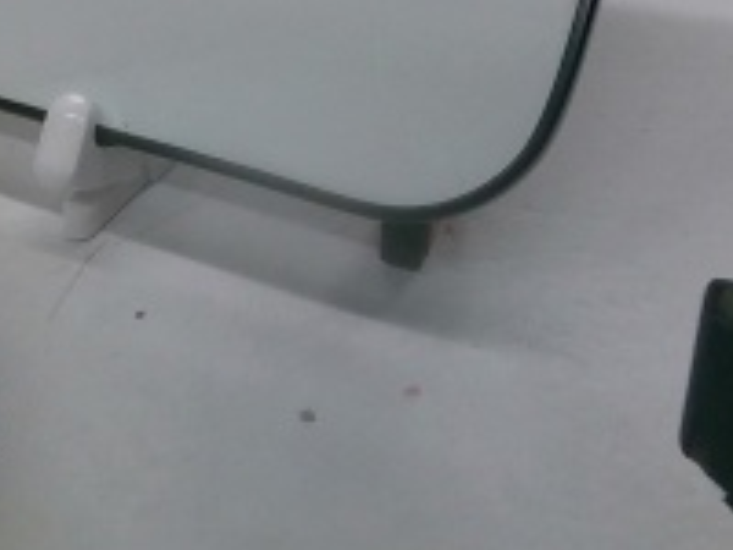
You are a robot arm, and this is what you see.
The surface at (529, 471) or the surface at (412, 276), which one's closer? The surface at (529, 471), it seems.
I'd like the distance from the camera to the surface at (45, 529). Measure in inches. It's roughly 5.5in from the lens.
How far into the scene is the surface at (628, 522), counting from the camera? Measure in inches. Somewhere near 5.8in.
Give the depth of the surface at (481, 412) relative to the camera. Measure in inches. 6.4in from the camera.
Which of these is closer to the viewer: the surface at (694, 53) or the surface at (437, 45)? The surface at (437, 45).
